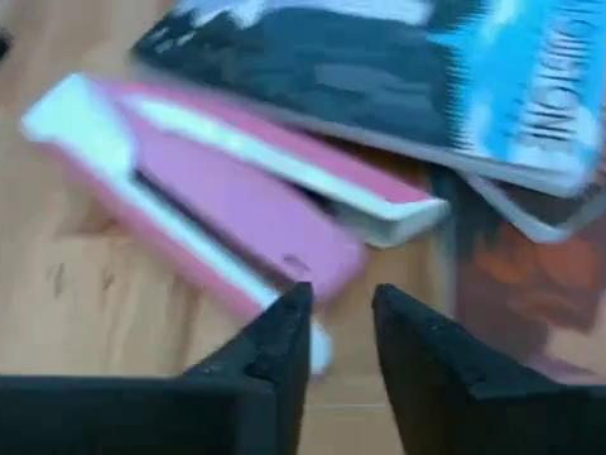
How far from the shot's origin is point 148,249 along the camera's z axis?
18.1 centimetres

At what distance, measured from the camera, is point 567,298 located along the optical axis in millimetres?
149

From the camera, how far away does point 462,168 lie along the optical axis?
0.554 ft

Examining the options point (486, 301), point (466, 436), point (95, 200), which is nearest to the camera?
point (466, 436)

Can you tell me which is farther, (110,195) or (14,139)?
(14,139)

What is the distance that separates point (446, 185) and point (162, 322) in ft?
0.441

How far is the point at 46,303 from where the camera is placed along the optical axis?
17.4 centimetres

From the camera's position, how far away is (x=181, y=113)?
189mm

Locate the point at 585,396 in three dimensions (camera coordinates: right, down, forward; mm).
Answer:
(28, 17, 40)

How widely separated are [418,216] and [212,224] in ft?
0.275

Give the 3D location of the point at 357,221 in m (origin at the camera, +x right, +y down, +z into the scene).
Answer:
(0.023, -0.002, 0.172)

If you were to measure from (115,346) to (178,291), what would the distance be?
0.032m

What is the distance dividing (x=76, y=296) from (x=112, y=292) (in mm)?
16

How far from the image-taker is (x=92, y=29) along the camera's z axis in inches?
10.00

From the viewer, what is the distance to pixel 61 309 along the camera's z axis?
172 millimetres

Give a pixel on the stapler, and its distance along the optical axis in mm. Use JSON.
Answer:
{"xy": [230, 209], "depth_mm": 169}

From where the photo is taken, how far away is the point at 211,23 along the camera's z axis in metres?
0.239

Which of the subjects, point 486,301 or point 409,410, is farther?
point 486,301
